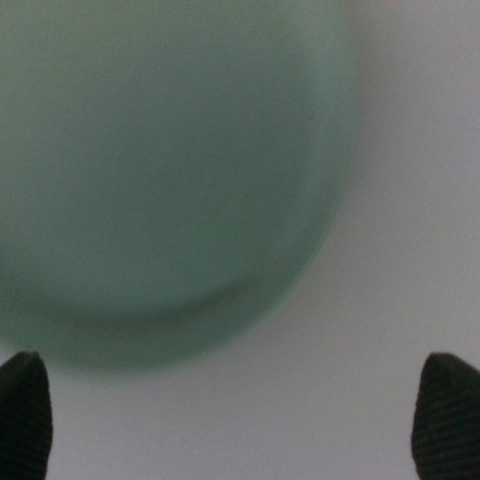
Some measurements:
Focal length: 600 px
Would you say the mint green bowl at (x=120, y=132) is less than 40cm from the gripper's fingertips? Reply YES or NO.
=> YES.
